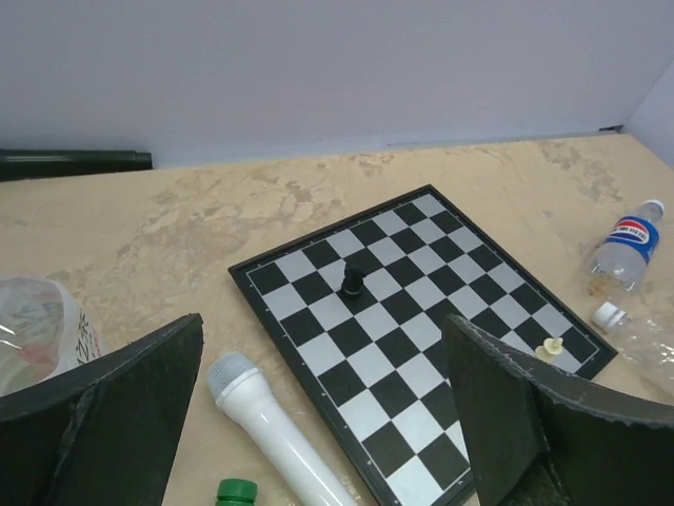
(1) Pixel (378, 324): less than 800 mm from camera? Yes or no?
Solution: Yes
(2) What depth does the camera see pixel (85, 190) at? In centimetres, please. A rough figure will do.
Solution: Around 53 cm.
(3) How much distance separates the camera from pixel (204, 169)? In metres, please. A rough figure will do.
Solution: Approximately 0.59 m.
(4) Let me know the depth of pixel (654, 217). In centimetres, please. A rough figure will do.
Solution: About 61 cm.
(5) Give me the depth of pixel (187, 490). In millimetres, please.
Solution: The camera is 333 mm from pixel (187, 490).
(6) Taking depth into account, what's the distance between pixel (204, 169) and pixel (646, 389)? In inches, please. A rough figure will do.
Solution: Approximately 24 in.
